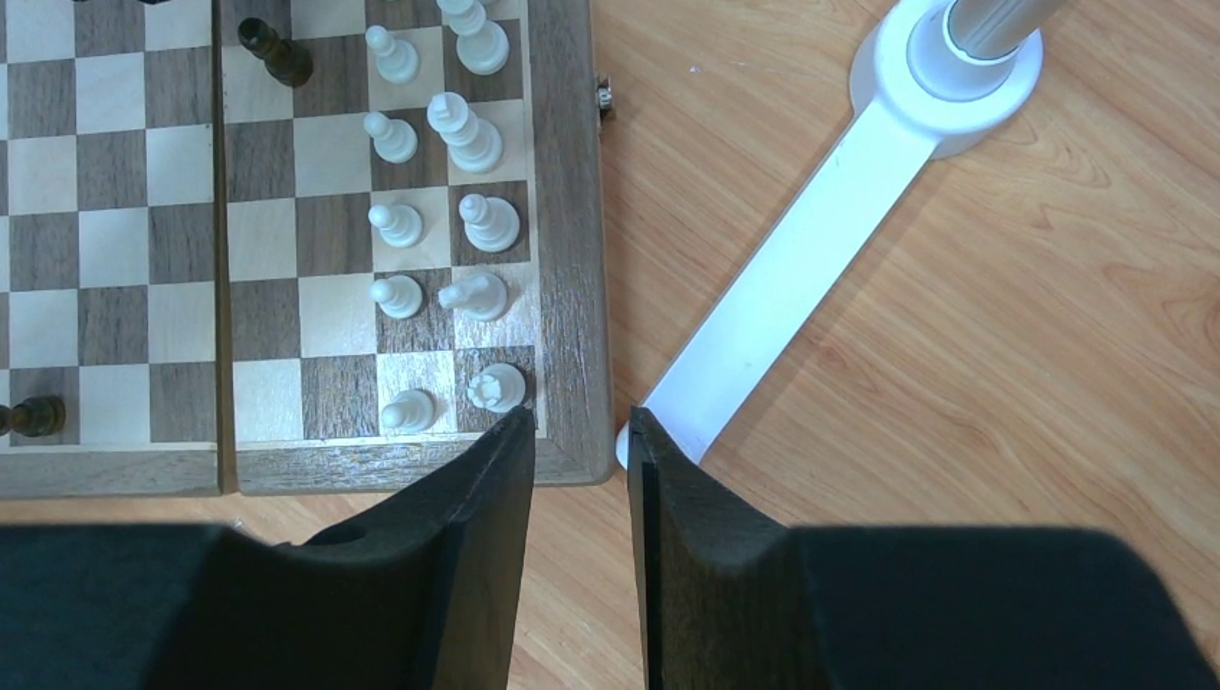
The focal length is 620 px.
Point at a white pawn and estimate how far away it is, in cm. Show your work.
Location: (396, 143)
Opposite edges: (368, 115), (411, 157)
Apparent span = √((411 - 368)² + (157 - 115)²) = 60 px
True span ≈ 2.2 cm
Distance from the camera = focal length · true span / apparent span = 620 · 2.2 / 60 = 22.7 cm
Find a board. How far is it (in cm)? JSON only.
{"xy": [108, 200], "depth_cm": 24.2}
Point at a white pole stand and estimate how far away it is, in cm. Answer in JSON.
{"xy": [934, 97], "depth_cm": 21.3}
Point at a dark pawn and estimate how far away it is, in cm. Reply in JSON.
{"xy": [289, 63], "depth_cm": 22.6}
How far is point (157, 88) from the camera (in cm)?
24.1
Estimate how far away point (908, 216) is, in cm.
24.2
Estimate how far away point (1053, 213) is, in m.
0.237
